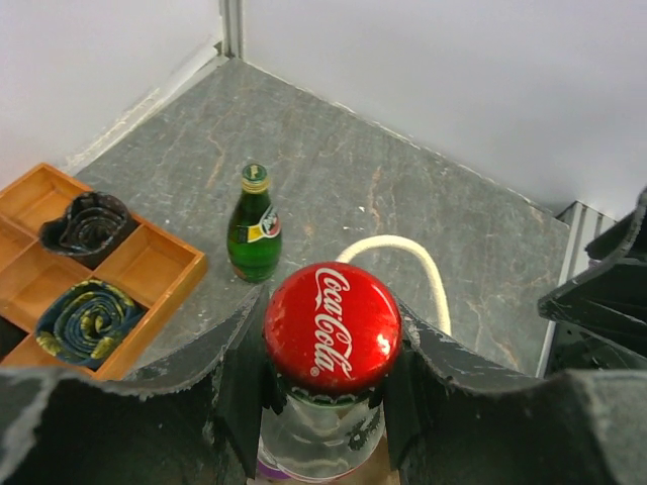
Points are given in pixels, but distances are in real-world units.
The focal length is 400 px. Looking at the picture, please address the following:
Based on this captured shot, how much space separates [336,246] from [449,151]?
1.087ft

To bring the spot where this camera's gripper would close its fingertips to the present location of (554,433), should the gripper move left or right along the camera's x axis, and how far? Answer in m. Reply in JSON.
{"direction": "right", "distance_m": 0.020}

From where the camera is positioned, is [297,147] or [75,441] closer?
[75,441]

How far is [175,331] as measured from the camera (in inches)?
18.82

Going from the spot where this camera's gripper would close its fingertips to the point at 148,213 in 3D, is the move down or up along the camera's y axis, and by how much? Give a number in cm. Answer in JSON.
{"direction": "up", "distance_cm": 5.9}

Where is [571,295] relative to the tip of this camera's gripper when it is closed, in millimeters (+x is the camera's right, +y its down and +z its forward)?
(156, 15, 100)

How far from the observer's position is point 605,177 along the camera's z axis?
65.4cm

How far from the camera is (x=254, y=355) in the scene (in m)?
0.085

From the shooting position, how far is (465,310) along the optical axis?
557 millimetres

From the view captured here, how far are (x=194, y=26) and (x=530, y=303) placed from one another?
728 mm

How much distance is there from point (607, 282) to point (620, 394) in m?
0.238

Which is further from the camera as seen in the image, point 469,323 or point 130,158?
point 130,158

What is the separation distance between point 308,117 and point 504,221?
38.7cm

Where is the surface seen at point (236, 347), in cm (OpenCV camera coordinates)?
(-2.1, 2.3, 8.8)

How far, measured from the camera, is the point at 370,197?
64.0cm

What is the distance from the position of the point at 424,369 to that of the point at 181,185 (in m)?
0.580

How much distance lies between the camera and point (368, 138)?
28.01 inches

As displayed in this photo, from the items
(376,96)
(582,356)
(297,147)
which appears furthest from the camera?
(376,96)

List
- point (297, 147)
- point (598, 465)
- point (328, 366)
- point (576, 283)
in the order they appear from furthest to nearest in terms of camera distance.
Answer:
point (297, 147)
point (576, 283)
point (328, 366)
point (598, 465)

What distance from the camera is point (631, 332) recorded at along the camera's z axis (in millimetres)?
232

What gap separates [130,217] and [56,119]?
189 mm

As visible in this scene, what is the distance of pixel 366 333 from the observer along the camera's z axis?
9.4cm

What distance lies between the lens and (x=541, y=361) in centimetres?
53.3

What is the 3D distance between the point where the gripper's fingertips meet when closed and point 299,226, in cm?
44.2

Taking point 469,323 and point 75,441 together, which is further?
point 469,323

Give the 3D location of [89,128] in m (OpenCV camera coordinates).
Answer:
(-0.357, -0.168, 0.580)

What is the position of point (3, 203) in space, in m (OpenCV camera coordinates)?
(-0.409, -0.048, 0.489)
